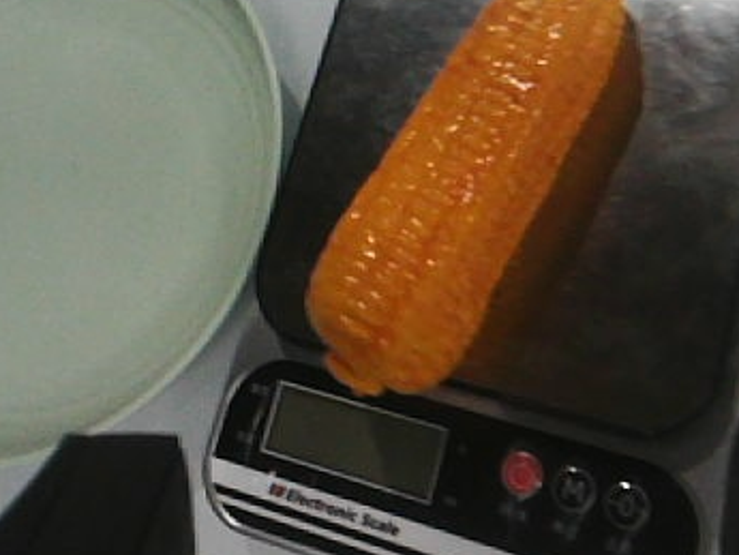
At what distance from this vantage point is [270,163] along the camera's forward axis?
1.097 feet

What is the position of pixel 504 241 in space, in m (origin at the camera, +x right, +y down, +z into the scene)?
(0.035, -0.009, 0.272)

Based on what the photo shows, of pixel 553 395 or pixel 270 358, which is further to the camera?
pixel 270 358

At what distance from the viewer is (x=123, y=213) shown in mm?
374

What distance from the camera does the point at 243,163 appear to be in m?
0.36

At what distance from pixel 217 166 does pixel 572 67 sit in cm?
14.5

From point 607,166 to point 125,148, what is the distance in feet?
0.58

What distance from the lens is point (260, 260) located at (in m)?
0.32

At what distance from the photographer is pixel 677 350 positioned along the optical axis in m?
0.28

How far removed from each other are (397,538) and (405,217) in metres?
0.10

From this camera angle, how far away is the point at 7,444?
34.9 centimetres

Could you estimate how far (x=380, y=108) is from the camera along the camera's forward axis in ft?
1.04

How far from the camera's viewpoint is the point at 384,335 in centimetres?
26.0

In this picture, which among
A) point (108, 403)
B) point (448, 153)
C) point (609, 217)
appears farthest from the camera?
point (108, 403)

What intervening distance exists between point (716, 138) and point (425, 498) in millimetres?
129

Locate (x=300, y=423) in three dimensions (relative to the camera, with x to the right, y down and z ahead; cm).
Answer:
(-2.0, 4.3, 31.8)

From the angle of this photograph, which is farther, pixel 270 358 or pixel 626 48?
pixel 270 358

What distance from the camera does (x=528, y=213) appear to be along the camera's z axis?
27.7 cm

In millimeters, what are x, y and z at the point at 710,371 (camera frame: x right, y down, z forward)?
(88, 24, 271)

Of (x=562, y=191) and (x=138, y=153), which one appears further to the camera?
(x=138, y=153)

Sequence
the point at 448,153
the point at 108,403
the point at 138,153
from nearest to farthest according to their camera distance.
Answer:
the point at 448,153, the point at 108,403, the point at 138,153

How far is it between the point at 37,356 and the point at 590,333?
0.630 ft

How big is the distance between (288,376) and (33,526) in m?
0.22
